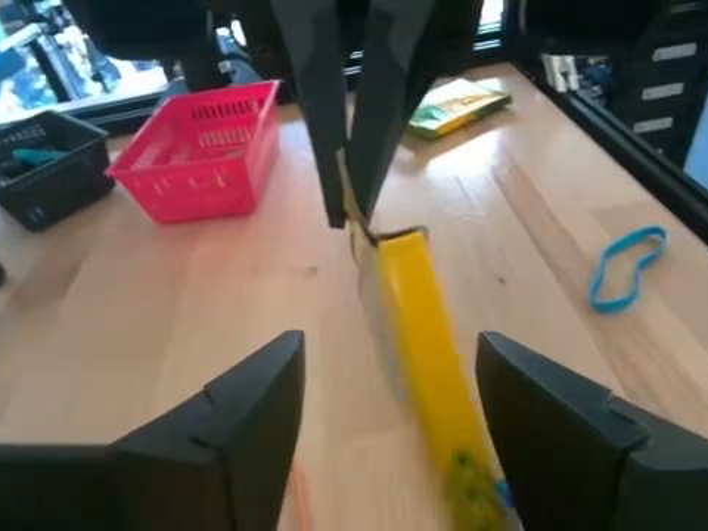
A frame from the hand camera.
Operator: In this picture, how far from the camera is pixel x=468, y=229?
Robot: around 0.336 meters
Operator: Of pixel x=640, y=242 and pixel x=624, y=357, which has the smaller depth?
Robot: pixel x=624, y=357
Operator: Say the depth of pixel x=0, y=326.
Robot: around 0.331 meters
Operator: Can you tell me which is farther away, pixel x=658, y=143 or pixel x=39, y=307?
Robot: pixel x=658, y=143
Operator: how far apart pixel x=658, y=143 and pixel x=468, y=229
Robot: around 0.449 meters
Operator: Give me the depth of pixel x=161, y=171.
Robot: around 0.358 meters
